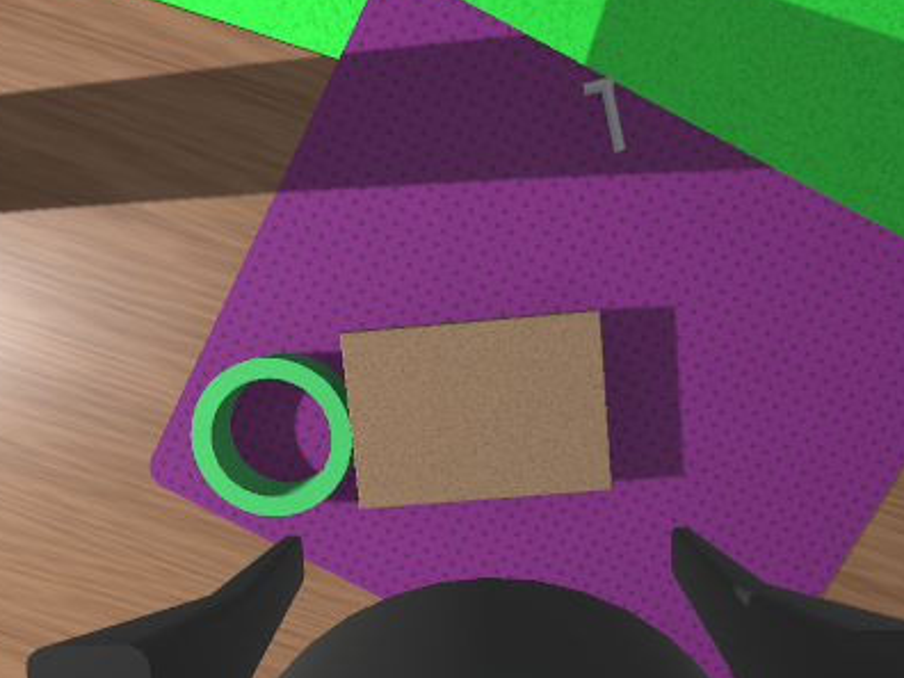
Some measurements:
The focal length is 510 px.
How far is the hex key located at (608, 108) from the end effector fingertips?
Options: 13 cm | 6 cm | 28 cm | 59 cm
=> 28 cm
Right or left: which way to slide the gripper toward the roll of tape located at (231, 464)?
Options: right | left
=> left
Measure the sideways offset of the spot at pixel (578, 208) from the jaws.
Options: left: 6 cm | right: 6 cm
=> right: 6 cm
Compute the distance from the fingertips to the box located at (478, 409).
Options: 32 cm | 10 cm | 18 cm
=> 18 cm
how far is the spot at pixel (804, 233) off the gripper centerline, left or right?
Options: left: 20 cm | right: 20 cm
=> right: 20 cm
